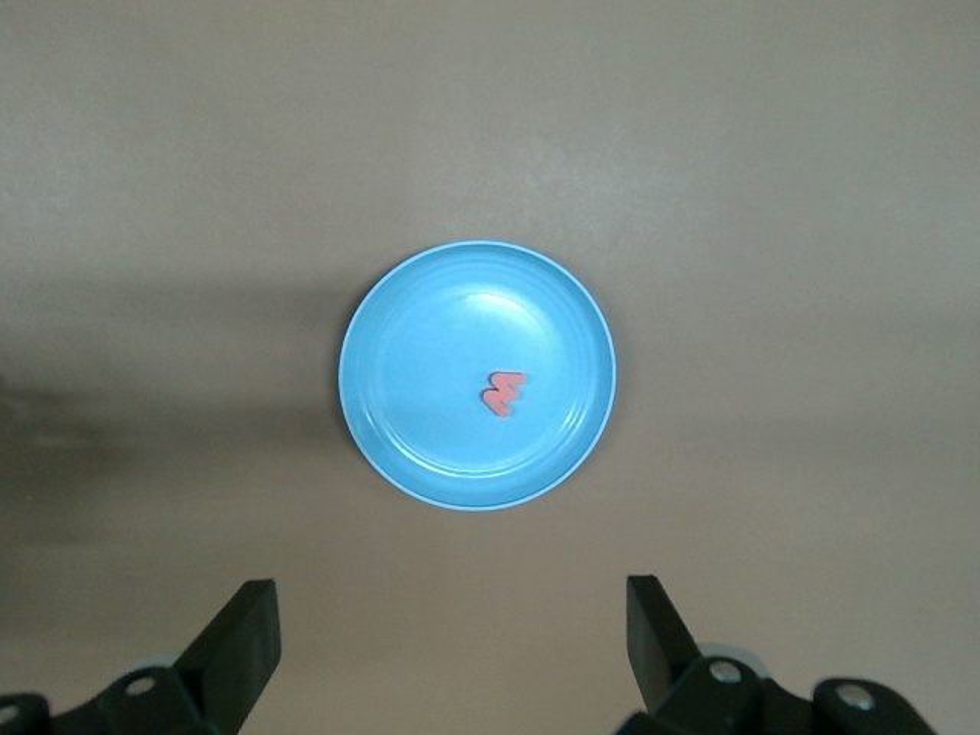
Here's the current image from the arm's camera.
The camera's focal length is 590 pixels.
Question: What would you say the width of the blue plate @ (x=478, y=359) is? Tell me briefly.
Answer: Side to side, the width of the blue plate @ (x=478, y=359) is about 0.196 meters.

